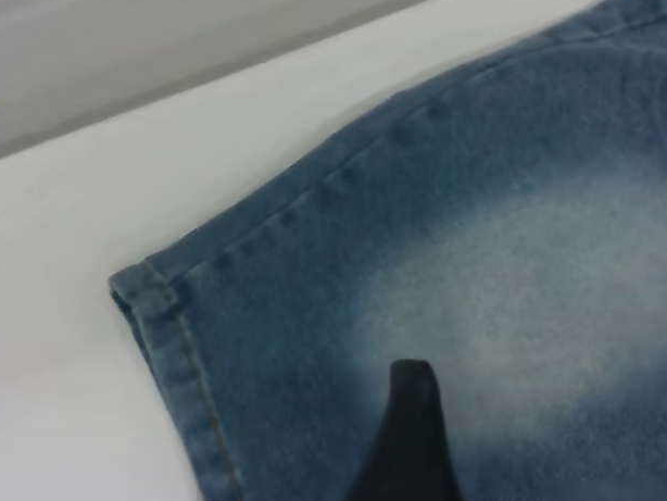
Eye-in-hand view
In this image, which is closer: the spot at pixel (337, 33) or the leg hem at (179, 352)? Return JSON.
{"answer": "leg hem at (179, 352)"}
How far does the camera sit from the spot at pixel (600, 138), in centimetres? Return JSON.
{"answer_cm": 32.5}
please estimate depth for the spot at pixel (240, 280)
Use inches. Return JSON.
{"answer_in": 12.1}
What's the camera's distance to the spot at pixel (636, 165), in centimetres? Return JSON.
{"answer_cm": 32.3}
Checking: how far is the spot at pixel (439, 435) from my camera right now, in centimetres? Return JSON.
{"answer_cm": 9.6}
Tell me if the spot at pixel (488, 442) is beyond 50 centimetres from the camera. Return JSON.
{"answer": false}
